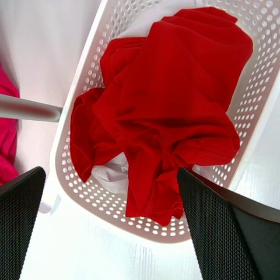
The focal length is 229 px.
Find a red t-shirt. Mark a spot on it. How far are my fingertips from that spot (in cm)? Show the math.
Where the fingertips would meet: pixel (111, 167), depth ≈ 14.9 cm
Red t-shirt: pixel (169, 106), depth ≈ 24.3 cm
Ahead = object depth - fingertip depth = 24.3 - 14.9 = 9.4 cm
Right of the fingertips ≈ 6.1 cm
Down from the fingertips ≈ -5.5 cm
Distance = sqrt(ahead^2 + right^2 + down^2) = sqrt(9.4^2 + 6.1^2 + (-5.5)^2) = 12.5 cm
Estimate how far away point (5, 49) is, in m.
0.455
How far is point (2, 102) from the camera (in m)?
0.219
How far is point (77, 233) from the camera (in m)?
0.412
